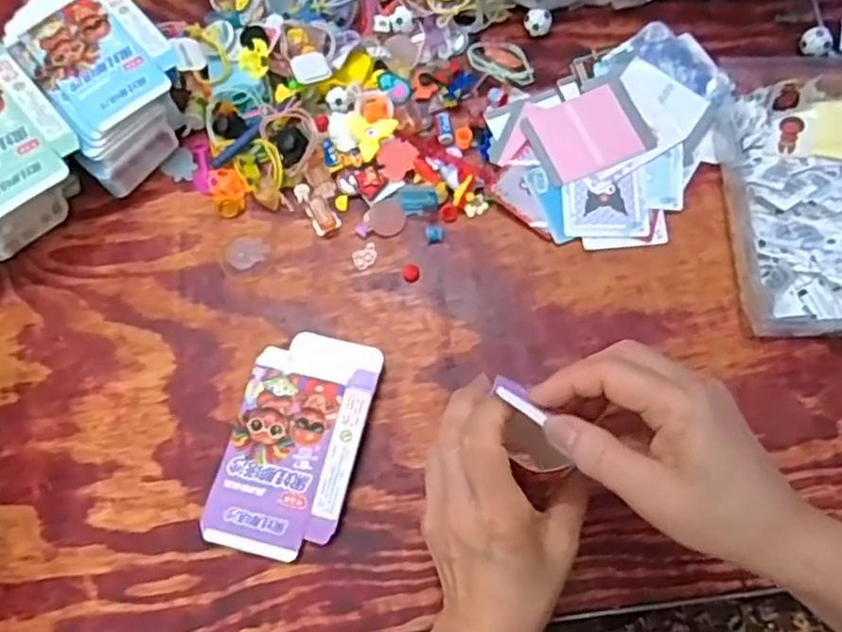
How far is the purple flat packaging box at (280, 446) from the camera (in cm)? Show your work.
Opposite edges: (323, 335), (259, 555)
Physical size ~ 15.5 cm
Apparent size = sqrt((323 - 259)**2 + (555 - 335)**2) = 229 px
Focal length ~ 720 px
Depth = focal length * physical size / apparent size = 720 * 15.5 / 229 = 48.7 cm
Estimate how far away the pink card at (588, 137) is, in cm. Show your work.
Opposite edges: (534, 153), (637, 108)
Physical size ~ 8.7 cm
Apparent size = sqrt((637 - 534)**2 + (153 - 108)**2) = 112 px
Depth = focal length * physical size / apparent size = 720 * 8.7 / 112 = 55.9 cm
